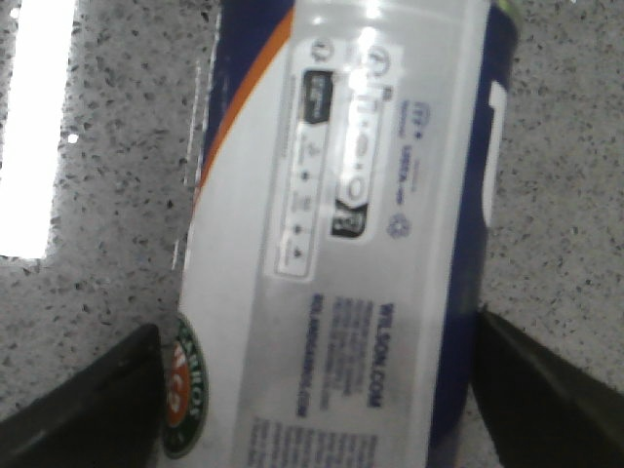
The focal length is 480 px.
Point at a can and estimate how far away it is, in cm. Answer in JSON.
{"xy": [343, 214], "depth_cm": 8.3}
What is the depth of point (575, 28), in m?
0.188
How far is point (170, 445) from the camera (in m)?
0.093
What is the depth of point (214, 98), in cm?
9.2
